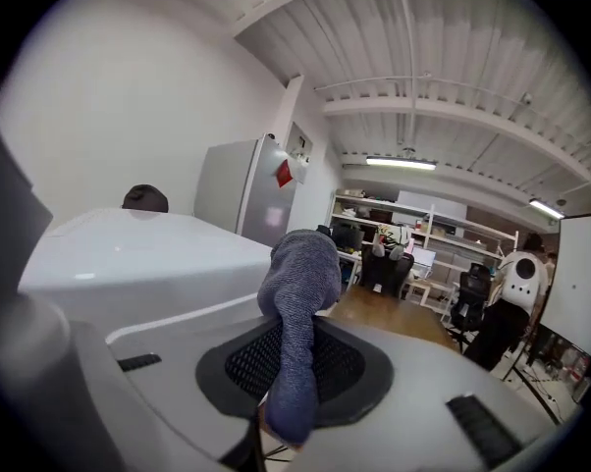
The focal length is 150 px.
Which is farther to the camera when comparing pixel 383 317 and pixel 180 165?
pixel 180 165

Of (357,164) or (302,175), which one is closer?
(302,175)

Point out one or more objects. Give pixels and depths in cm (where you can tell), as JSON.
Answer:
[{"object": "microwave", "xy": [139, 249]}, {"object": "cloth", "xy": [298, 319], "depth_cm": 8.9}]

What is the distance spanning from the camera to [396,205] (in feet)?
7.79

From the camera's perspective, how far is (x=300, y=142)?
1562 mm

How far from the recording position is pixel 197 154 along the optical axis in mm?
946

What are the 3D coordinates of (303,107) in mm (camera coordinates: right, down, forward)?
(94, -1529, 1438)

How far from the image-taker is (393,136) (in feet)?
6.51

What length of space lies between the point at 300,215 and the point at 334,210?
141.0 cm

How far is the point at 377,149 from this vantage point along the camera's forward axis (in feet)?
8.34

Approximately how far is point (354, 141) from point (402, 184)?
141.1 cm

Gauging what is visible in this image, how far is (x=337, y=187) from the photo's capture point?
130.69 inches

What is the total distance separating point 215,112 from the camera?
0.93 meters

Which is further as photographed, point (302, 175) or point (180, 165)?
point (302, 175)

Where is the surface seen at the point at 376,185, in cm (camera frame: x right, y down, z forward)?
(199.5, -124.2, 328.8)

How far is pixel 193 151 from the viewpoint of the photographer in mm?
915

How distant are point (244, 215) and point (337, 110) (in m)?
2.04

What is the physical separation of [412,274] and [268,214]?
1879mm
